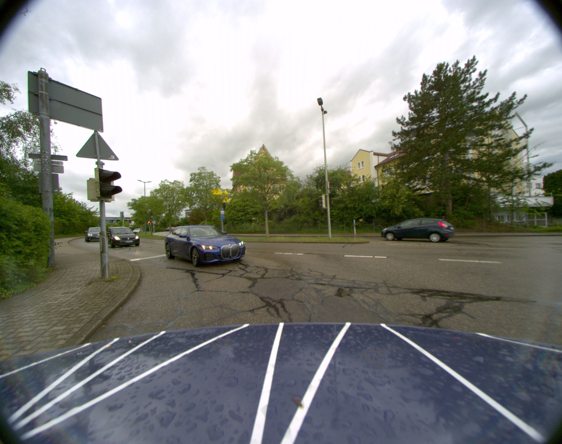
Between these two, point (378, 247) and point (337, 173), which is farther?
point (337, 173)

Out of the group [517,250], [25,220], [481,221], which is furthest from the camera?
[481,221]

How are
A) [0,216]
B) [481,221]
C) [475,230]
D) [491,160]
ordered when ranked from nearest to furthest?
[0,216]
[491,160]
[475,230]
[481,221]

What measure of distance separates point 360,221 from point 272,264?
17192 mm

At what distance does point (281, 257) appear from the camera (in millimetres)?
8718

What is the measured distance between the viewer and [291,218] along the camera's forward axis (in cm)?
2565

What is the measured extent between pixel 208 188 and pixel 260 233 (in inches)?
419

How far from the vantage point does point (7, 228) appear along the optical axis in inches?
167

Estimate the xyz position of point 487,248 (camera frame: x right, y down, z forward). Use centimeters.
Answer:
(833, 101, 800)

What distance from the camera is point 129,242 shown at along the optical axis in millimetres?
14464

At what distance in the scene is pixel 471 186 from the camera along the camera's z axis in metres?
19.6

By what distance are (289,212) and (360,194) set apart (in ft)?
33.2

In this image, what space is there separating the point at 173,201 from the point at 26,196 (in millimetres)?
14969

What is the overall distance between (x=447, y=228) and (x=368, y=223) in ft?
36.3

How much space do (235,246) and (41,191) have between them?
7.03 meters

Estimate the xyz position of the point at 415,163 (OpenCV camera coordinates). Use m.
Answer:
(13.92, -6.33, 20.59)

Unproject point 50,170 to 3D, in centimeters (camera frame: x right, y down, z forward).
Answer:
(-851, -198, 725)

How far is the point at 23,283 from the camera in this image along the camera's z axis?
461cm

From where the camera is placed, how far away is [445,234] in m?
10.9

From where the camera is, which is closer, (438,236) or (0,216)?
(0,216)

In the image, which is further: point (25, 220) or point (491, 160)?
point (491, 160)

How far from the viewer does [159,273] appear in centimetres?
673

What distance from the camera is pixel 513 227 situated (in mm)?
17321
